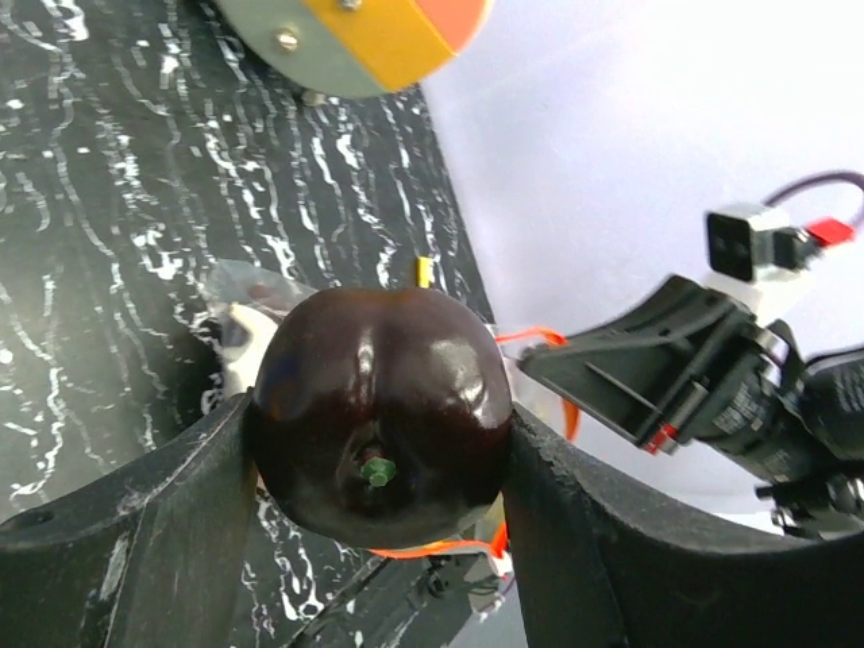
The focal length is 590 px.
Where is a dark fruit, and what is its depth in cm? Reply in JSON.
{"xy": [374, 419], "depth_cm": 11.6}
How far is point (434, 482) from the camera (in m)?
0.12
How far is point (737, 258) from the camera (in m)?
0.34
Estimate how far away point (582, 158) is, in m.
0.81
